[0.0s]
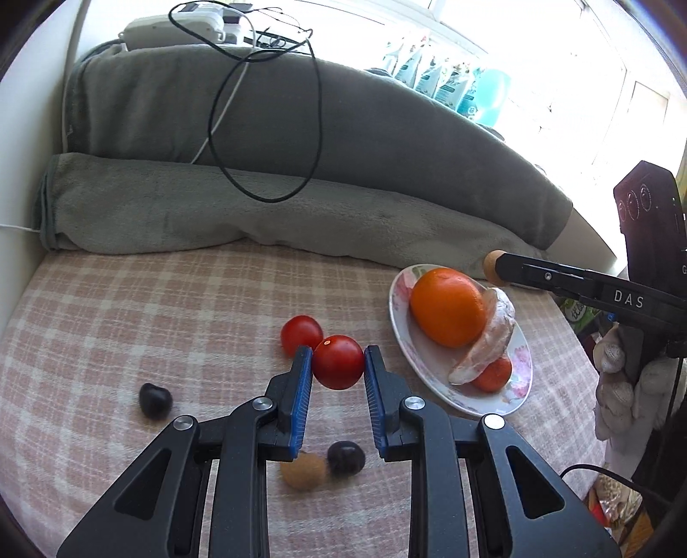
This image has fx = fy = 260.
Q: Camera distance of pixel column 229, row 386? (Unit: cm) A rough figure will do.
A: 16
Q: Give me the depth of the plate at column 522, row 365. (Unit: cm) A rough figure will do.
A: 22
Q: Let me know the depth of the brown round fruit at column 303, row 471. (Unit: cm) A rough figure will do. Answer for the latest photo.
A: 12
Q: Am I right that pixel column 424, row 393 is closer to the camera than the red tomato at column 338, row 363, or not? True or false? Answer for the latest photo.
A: false
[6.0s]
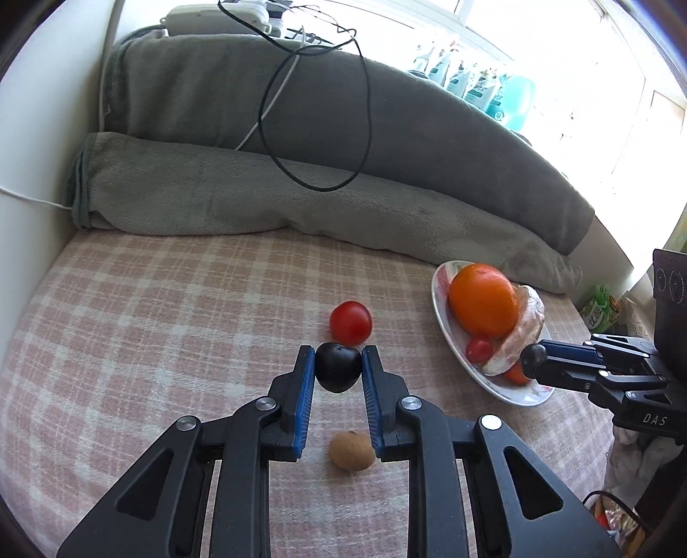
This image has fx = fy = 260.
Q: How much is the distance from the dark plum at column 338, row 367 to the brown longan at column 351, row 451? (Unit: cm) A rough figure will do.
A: 6
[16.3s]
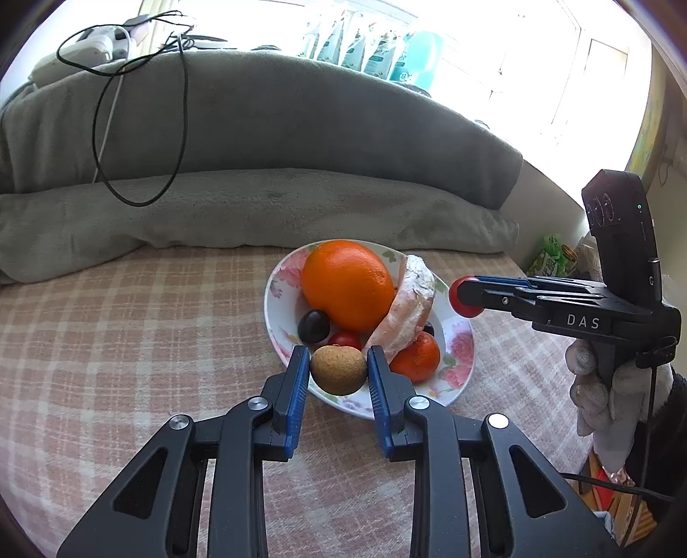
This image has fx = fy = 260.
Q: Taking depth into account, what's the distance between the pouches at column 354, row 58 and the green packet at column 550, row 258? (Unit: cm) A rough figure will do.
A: 78
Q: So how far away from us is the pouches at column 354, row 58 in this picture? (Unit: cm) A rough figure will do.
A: 48
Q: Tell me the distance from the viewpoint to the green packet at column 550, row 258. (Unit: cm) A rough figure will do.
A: 60
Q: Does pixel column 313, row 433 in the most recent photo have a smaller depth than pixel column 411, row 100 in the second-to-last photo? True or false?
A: true
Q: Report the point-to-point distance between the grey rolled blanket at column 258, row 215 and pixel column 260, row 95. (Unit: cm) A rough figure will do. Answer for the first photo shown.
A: 12
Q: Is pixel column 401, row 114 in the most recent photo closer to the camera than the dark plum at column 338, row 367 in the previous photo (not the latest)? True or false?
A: false
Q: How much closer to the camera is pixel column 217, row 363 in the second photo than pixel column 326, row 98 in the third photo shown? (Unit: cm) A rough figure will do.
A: 7
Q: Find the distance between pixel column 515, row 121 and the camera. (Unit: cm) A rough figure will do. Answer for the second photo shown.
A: 48
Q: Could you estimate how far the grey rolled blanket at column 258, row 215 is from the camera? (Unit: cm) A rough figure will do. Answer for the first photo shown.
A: 23
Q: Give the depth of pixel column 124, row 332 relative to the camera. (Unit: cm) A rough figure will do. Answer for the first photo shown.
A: 15
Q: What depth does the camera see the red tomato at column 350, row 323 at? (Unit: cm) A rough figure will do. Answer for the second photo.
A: 19
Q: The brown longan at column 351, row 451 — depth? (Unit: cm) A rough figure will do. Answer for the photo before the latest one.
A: 12
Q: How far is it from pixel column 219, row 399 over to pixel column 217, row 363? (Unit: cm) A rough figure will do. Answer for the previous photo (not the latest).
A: 3
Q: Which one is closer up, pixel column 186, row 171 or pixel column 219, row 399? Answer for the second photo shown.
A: pixel column 219, row 399
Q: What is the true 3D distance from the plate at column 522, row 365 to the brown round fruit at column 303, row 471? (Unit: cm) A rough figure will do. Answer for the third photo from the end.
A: 24
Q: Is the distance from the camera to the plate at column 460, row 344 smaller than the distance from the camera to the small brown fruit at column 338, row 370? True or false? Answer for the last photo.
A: false
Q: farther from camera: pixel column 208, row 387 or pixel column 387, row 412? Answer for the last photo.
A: pixel column 208, row 387
